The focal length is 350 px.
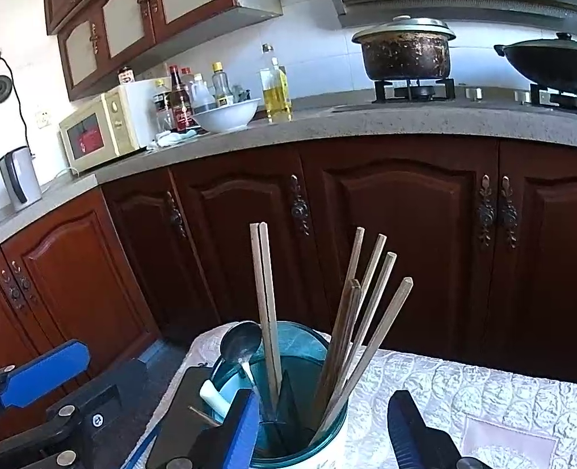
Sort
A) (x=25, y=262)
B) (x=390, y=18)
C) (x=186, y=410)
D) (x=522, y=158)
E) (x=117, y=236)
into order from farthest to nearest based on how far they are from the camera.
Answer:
(x=117, y=236) > (x=390, y=18) > (x=25, y=262) > (x=522, y=158) > (x=186, y=410)

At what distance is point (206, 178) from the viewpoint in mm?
893

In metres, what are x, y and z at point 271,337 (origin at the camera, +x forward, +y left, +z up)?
(0.293, 0.015, -0.088)

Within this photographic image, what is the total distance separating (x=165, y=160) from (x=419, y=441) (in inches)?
37.79

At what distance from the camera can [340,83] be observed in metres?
1.179

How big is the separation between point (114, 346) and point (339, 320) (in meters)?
1.232

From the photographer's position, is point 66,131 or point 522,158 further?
point 66,131

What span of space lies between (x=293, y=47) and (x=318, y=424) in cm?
128.9

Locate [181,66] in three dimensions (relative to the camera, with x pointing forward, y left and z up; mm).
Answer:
(1439, 495, 797)

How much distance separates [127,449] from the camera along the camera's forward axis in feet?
3.033

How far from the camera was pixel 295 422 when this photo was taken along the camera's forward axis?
10.37 inches

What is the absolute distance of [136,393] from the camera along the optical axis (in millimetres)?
134

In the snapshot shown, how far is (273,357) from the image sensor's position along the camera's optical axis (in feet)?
0.962

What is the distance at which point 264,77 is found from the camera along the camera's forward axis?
1.095m

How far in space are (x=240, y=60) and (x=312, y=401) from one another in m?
1.368

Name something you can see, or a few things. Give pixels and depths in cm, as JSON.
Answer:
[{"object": "spoon", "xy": [239, 343], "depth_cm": 29.3}]

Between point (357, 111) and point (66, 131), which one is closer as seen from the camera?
point (357, 111)

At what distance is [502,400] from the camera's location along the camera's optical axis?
0.873ft
